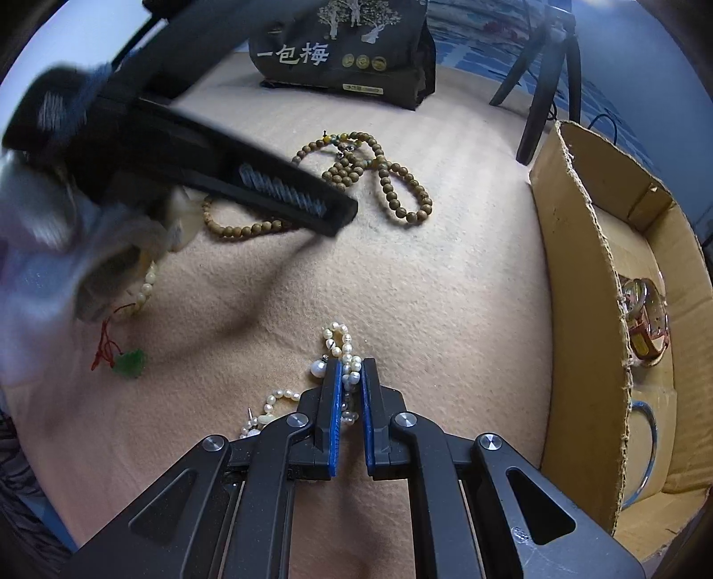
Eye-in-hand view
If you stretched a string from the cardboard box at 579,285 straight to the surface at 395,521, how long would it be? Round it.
5 inches.
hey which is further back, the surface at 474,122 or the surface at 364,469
The surface at 474,122.
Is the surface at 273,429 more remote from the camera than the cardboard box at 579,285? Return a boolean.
False
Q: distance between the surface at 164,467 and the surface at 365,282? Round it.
6 inches.
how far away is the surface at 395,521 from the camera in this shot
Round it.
3 inches.
